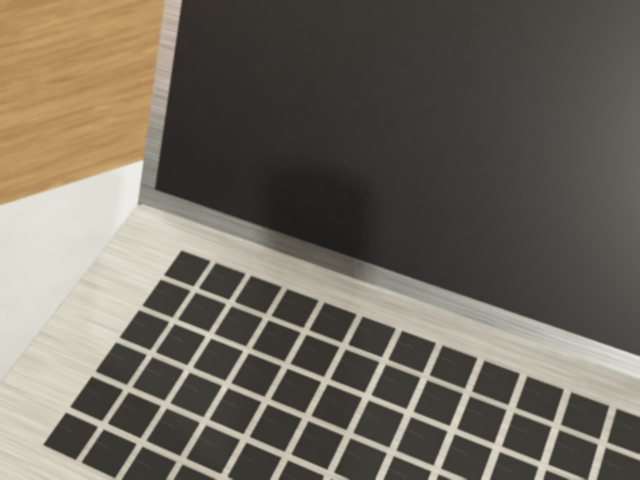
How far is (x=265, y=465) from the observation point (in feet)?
1.15

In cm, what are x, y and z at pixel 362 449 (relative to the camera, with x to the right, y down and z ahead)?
(1.7, 8.5, 35.3)

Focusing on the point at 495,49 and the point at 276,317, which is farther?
the point at 276,317

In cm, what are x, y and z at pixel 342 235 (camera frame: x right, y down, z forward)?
(1.0, -0.2, 40.5)

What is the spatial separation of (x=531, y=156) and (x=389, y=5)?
3.42 inches

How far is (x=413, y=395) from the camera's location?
14.52 inches

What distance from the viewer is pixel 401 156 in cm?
38.4

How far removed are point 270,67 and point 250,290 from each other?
10.2 cm

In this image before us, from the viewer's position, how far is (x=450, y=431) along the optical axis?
1.174 feet

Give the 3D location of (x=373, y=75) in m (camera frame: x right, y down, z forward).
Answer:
(0.023, -0.071, 0.379)

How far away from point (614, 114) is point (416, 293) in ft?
0.38

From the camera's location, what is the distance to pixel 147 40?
1.65 meters

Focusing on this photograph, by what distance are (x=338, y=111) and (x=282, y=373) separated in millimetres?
118

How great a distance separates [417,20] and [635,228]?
0.12 metres

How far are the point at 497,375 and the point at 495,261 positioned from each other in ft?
0.16

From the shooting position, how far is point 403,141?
0.38m

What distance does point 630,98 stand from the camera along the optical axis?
13.48 inches

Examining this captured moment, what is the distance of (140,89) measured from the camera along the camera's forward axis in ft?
5.11

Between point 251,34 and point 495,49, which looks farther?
point 251,34

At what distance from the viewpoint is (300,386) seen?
372 millimetres
